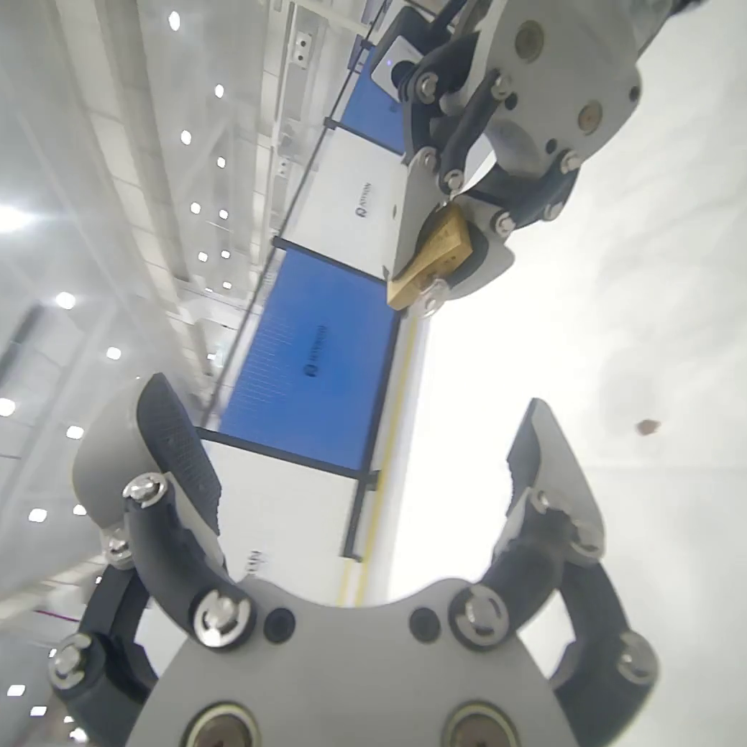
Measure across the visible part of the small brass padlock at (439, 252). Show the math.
Real size ≈ 4.8 cm
Opposite edges: (399, 310), (465, 217)
Size in pixels = √((465 − 399)² + (310 − 217)²) = 114 px
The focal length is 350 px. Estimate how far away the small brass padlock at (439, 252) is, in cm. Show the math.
Depth = focal length × real size ÷ size in pixels = 350 × 4.8 ÷ 114 = 14.7 cm
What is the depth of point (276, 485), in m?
2.06
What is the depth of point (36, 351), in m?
4.07
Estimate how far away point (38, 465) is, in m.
4.27
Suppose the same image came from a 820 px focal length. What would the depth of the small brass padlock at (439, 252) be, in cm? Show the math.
Depth = focal length × real size ÷ size in pixels = 820 × 4.8 ÷ 114 = 34.5 cm
